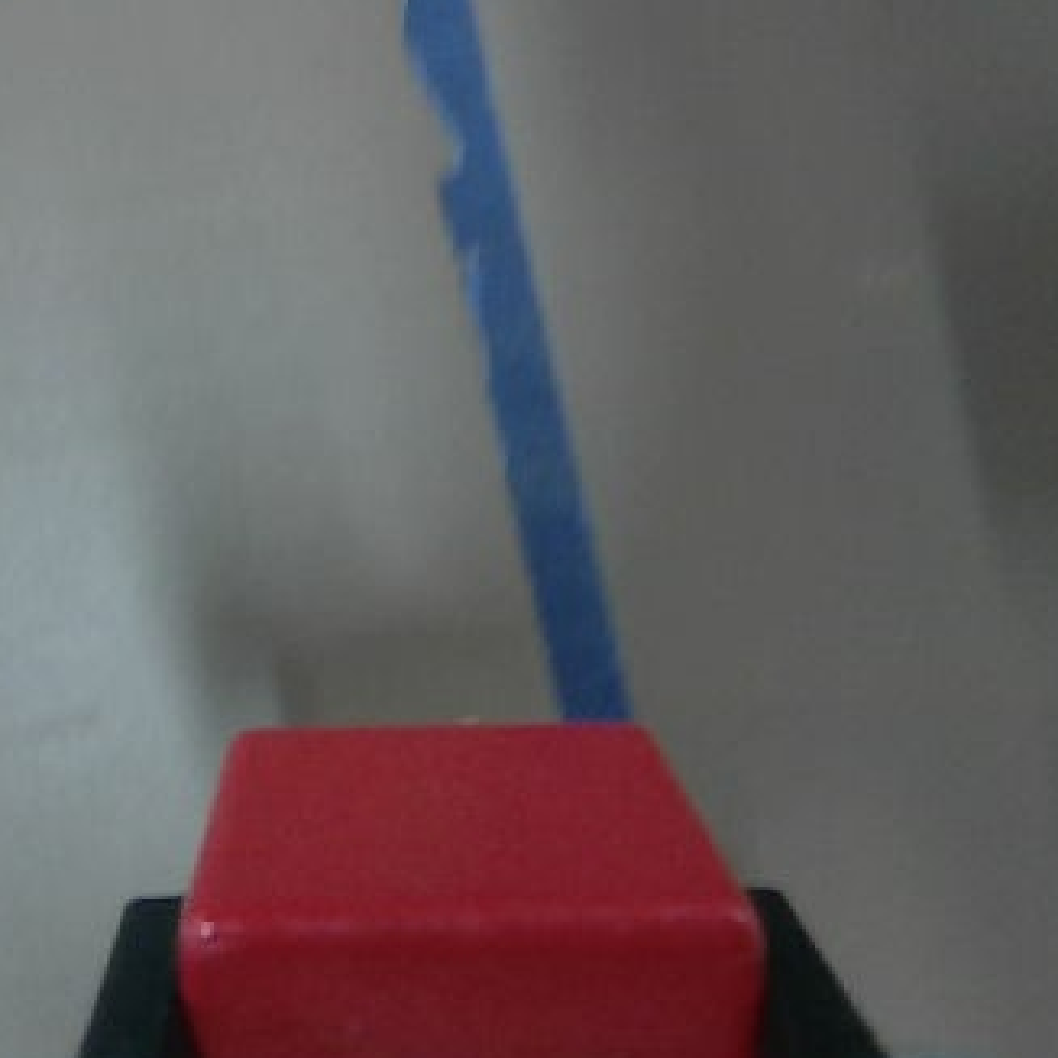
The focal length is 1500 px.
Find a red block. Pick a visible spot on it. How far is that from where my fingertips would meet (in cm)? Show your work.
Where the fingertips would meet: pixel (448, 974), depth ≈ 16.0 cm
Red block: pixel (470, 946), depth ≈ 12.5 cm
Forward = object depth - fingertip depth = 12.5 - 16.0 = -3.5 cm
Right of the fingertips ≈ -0.1 cm
Down from the fingertips ≈ -1.5 cm
Distance = √(forward² + right² + down²) = √((-3.5)² + (-0.1)² + (-1.5)²) = 3.8 cm
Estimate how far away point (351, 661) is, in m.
0.196
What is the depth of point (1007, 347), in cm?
18.8
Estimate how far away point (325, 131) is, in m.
0.189
